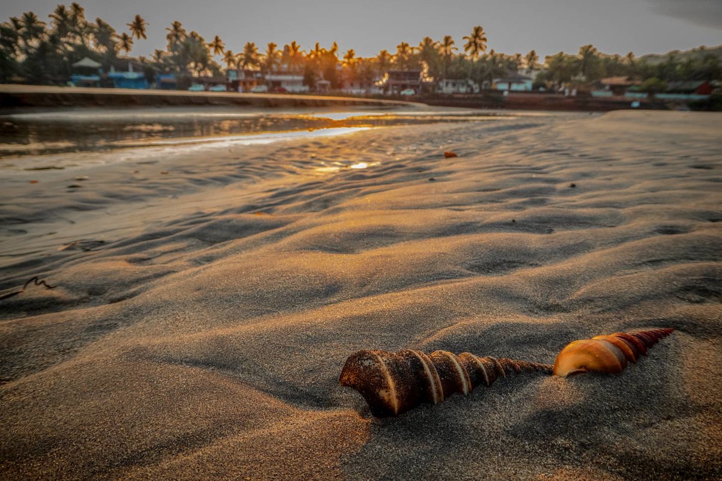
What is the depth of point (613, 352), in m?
0.910
